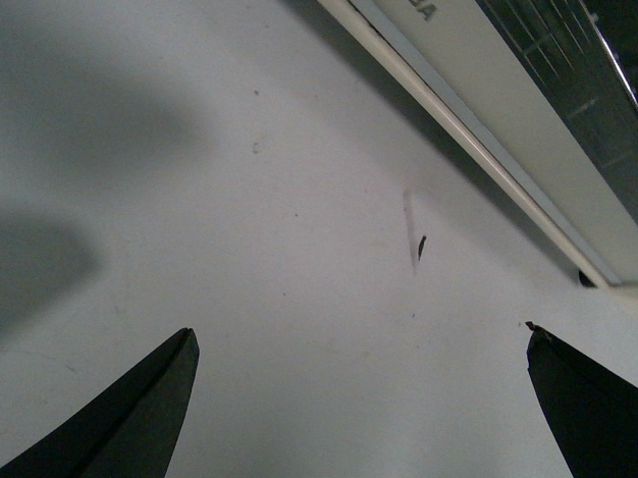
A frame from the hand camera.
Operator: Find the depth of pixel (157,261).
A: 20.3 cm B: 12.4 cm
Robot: B: 12.4 cm
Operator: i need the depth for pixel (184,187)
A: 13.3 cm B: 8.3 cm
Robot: A: 13.3 cm
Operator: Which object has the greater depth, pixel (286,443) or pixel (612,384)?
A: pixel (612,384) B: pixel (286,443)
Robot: B: pixel (286,443)
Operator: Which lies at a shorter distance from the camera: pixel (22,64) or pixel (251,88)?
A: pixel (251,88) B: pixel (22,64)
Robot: B: pixel (22,64)
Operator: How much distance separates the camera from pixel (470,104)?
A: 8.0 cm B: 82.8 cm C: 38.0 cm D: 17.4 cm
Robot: D: 17.4 cm
